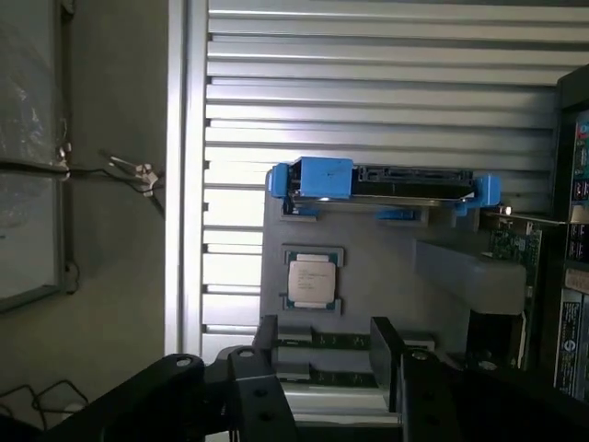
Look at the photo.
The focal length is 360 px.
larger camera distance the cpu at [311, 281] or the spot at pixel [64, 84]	The spot at pixel [64, 84]
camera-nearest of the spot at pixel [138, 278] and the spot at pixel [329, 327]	The spot at pixel [329, 327]
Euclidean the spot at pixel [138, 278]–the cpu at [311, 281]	40.0 inches
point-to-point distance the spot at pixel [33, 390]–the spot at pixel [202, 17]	55.9 inches
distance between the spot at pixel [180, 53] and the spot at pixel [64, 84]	41.3 inches
